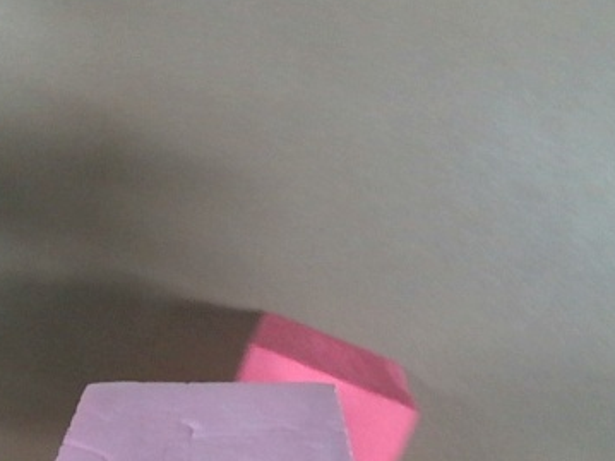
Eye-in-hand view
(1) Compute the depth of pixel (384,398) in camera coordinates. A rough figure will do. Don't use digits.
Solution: Twenty-two centimetres
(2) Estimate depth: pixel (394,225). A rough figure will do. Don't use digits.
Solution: Twenty-seven centimetres
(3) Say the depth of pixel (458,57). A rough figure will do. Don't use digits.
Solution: Twenty-seven centimetres
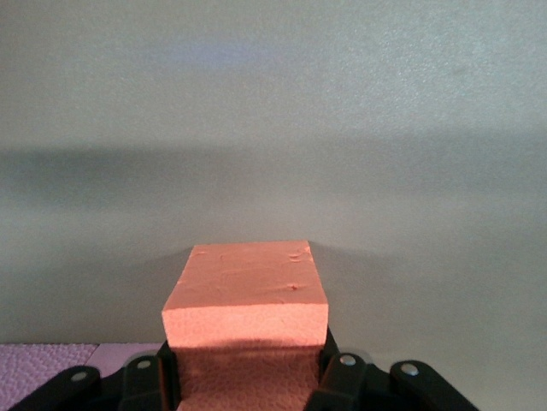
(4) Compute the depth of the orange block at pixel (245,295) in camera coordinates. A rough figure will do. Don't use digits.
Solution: Twelve centimetres
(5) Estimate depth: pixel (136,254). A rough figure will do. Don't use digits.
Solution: Eighteen centimetres
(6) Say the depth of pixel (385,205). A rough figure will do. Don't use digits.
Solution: Seventeen centimetres
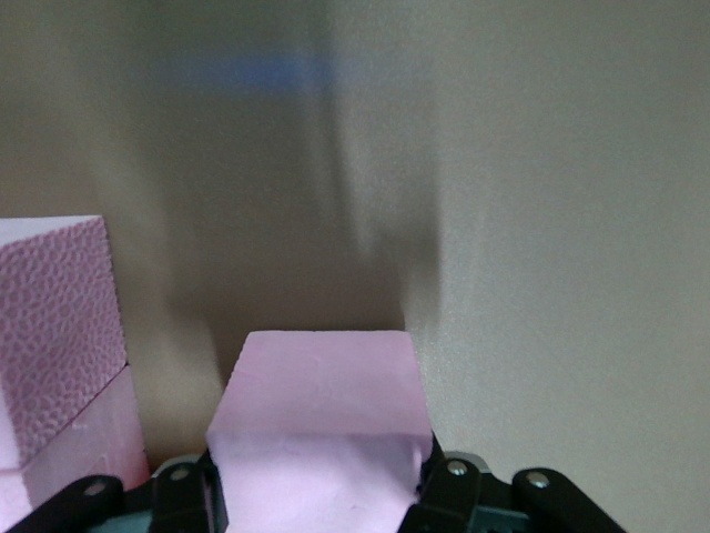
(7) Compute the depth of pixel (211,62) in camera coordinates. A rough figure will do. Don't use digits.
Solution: Fifteen centimetres
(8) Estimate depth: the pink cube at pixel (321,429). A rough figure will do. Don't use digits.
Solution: Twelve centimetres
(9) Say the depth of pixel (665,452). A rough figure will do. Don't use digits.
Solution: Twenty centimetres
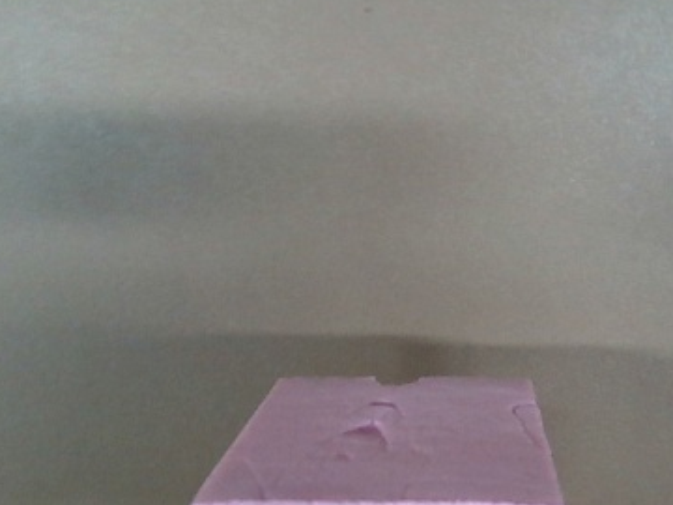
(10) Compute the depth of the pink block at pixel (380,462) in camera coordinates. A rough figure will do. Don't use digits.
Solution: Thirteen centimetres
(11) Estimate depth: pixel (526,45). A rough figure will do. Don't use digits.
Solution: Twenty centimetres
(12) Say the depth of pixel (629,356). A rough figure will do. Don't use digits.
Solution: Twenty-one centimetres
